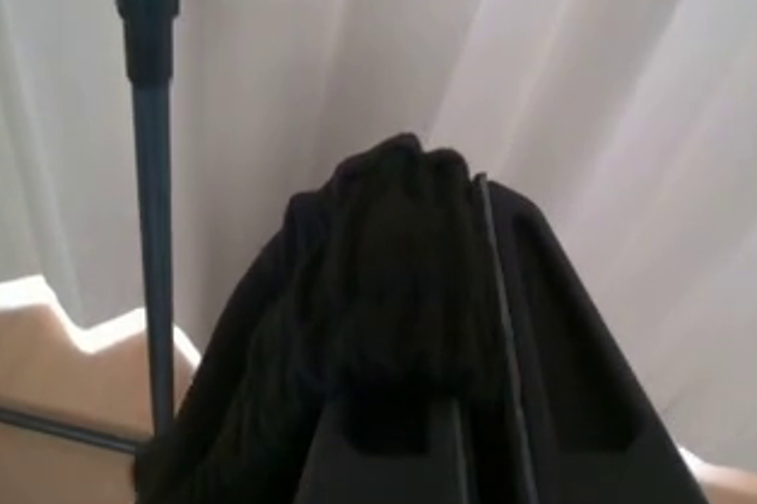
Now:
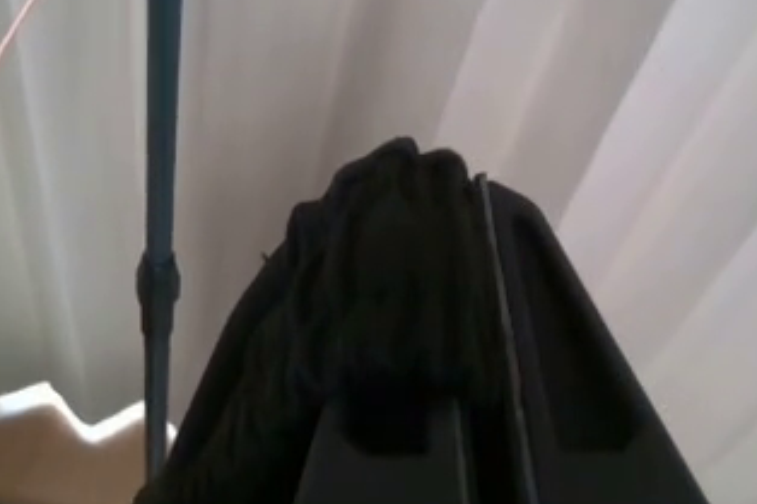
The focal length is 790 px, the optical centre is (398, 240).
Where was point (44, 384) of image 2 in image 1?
[36, 278]
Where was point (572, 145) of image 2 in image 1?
out of view
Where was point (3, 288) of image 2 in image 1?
out of view
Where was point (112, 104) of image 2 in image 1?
out of view
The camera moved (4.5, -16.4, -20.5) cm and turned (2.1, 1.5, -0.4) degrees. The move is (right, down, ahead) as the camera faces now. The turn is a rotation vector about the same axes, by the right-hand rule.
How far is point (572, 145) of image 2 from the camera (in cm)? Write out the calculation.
In image 1: out of view, so can't triangulate
Depth by eye: about 78.5 cm
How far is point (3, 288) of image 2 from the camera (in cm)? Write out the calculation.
In image 1: out of view, so can't triangulate
Depth by eye: about 115.4 cm
